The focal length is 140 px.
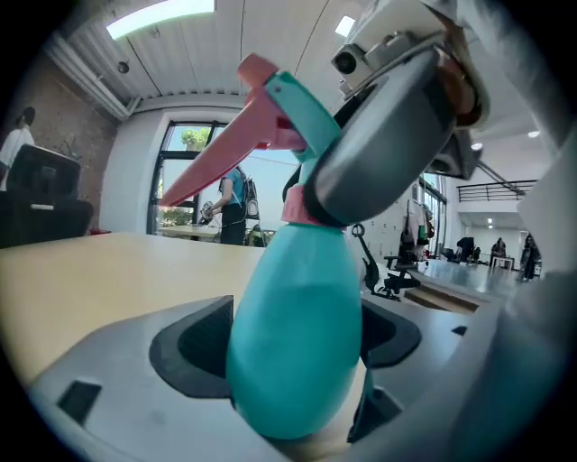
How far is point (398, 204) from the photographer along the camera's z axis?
6.944 feet

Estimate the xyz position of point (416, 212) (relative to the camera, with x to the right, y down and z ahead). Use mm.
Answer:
(2817, -396, 2417)

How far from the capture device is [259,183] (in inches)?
90.10

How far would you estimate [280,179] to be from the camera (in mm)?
2380

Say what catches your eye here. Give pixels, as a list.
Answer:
- pink trigger (225, 153)
- teal spray bottle (288, 298)

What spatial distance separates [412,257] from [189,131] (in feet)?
17.65

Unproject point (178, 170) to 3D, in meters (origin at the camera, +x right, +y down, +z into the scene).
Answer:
(-1.969, -1.033, 1.867)

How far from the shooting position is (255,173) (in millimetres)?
2258

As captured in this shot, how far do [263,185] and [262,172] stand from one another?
23.2 centimetres

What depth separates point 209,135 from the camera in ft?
6.24

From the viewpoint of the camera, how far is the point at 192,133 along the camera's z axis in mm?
1866

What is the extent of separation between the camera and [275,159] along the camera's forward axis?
7.628ft

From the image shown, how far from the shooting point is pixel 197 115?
1.67 metres

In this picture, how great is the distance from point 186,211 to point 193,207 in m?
0.19
